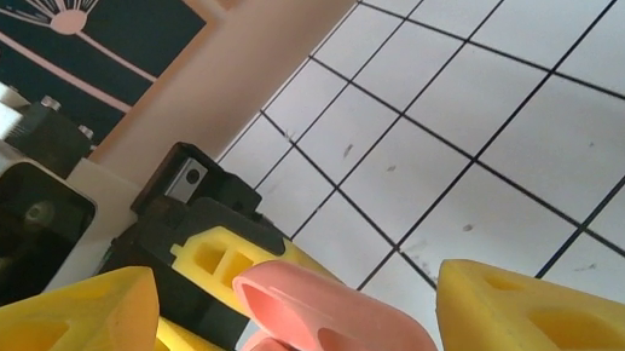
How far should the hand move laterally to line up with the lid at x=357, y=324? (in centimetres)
I'd say 1.3 centimetres right.
